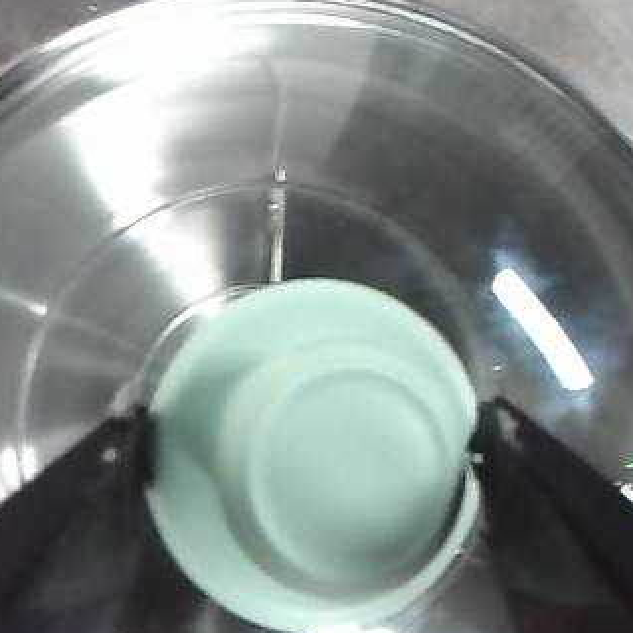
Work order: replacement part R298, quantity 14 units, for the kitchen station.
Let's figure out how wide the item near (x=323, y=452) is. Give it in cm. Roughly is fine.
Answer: 4 centimeters
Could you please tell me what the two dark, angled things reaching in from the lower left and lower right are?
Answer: Gripper fingers
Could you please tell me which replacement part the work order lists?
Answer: The work order lists replacement part R298.
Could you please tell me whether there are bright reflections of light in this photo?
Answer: Yes, there are bright reflections of light in the photo.
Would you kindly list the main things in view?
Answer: A round mint green dish-like object, a large shiny round surface, two black gripper fingers
